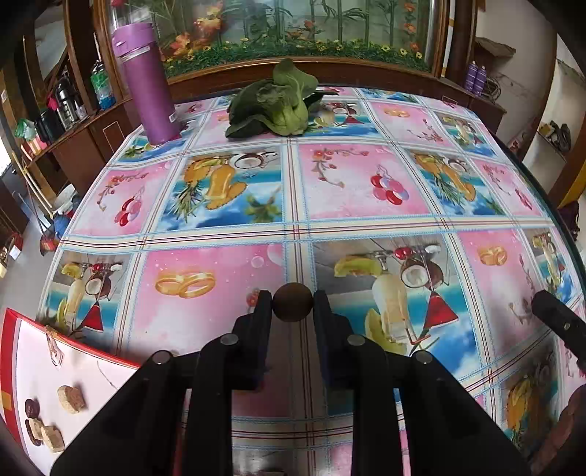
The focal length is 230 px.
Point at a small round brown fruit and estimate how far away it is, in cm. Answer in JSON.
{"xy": [292, 302], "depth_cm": 11.6}
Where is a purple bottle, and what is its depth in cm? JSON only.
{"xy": [147, 84], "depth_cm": 21.8}
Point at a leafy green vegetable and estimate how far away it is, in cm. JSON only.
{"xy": [278, 103], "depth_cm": 22.6}
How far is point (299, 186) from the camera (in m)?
0.215
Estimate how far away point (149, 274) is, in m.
0.162
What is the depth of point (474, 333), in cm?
12.1
